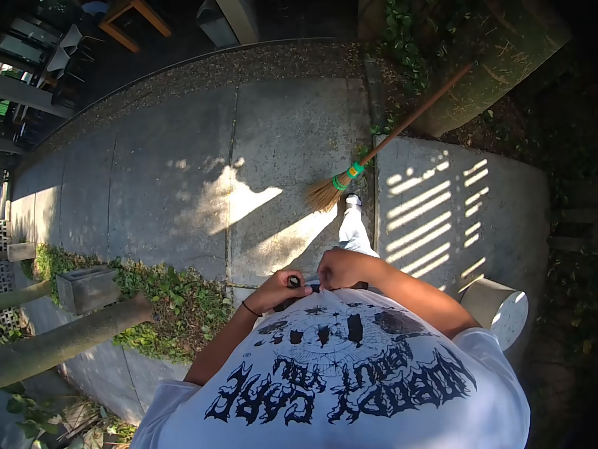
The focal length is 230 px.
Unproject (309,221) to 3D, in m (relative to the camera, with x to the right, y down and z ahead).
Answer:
(0.073, -0.017, 1.526)

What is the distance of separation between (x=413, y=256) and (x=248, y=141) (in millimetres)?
1382

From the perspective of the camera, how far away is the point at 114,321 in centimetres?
110.8

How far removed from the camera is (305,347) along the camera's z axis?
0.234 metres

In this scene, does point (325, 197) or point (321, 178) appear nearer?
point (325, 197)

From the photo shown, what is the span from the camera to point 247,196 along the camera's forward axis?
156.9 centimetres

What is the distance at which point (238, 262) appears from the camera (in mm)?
1575

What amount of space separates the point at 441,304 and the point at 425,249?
1077 mm

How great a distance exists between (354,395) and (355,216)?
1.208 metres

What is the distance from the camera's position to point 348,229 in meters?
1.226

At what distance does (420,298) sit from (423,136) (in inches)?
54.08

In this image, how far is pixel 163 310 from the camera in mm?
1607

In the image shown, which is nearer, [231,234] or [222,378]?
[222,378]

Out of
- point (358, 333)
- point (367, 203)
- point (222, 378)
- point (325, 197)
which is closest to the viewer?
point (222, 378)

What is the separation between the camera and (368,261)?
44.3 cm

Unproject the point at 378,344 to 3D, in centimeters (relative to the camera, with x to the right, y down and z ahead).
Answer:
(8.8, 12.8, 21.3)

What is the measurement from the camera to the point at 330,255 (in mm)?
491

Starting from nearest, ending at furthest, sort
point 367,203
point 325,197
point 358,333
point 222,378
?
point 222,378, point 358,333, point 325,197, point 367,203

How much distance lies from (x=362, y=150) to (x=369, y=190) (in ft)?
0.887

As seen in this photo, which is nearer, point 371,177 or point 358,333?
point 358,333

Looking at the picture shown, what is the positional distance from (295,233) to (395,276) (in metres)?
1.158

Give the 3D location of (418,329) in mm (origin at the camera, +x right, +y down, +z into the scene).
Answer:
(147, 123, 229)

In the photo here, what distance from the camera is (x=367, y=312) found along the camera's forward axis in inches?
11.52
